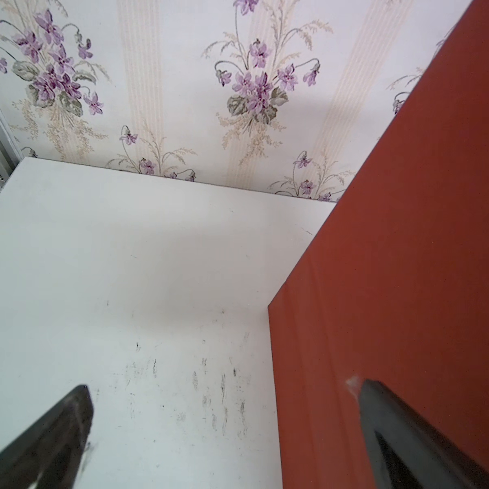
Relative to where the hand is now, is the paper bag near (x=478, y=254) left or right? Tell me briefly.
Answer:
Hmm, right.
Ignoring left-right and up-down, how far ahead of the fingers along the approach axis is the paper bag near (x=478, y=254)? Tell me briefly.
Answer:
Estimated 0.012 m.
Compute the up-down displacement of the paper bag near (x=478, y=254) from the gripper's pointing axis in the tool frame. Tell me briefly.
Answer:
0.046 m up in the wrist view.
